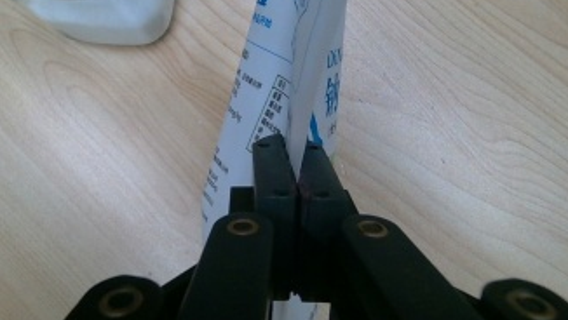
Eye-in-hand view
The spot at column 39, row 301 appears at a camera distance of 20.7 centimetres.
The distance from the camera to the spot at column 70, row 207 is 21.0 centimetres.
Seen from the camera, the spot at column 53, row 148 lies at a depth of 21.2 centimetres.
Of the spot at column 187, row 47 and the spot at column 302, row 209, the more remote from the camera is the spot at column 187, row 47.
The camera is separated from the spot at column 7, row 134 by 21.1 centimetres.
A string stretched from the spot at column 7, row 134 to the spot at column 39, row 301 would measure 10.0 centimetres.
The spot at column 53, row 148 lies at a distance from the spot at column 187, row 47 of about 9.9 centimetres.
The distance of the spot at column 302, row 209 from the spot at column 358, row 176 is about 14.3 centimetres.
